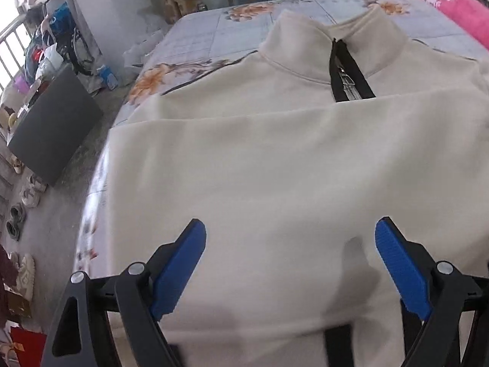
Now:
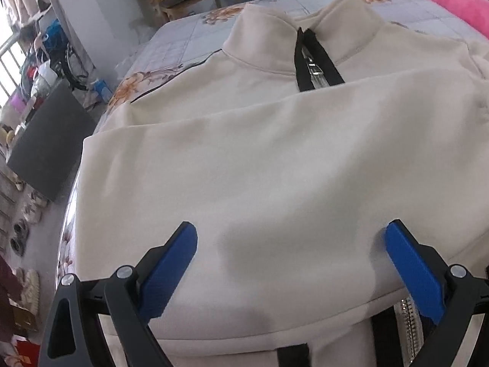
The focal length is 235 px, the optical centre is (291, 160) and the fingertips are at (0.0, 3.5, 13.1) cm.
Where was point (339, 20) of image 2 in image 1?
[371, 34]
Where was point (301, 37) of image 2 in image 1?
[335, 48]
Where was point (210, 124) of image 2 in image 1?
[253, 124]
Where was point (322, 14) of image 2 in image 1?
[355, 27]
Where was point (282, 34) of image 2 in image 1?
[320, 43]
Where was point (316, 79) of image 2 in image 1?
[348, 89]
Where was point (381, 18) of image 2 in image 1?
[405, 35]
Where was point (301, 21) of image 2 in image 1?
[330, 29]
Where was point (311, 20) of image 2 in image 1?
[340, 29]
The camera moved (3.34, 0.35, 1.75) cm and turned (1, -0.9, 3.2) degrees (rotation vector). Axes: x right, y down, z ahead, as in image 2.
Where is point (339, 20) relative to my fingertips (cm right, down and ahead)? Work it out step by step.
Same point in image 1: (371, 34)
Lens distortion: too large to triangulate
Depth: about 20.2 cm
Right of the camera: about 4.9 cm
Down from the camera: about -14.0 cm
Offset = (right, down, depth) - fingertips = (4.9, -14.0, 20.2) - (0.0, 3.5, 13.1) = (4.9, -17.5, 7.1) cm
Would the fingertips close on that exact spot? no
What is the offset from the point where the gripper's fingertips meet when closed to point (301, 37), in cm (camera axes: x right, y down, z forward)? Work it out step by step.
Same point in image 1: (335, 48)
Lens distortion: too large to triangulate
Depth: about 21.1 cm
Right of the camera: about 1.1 cm
Down from the camera: about -12.2 cm
Offset = (right, down, depth) - fingertips = (1.1, -12.2, 21.1) - (0.0, 3.5, 13.1) = (1.1, -15.7, 8.0) cm
Would the fingertips close on that exact spot? no
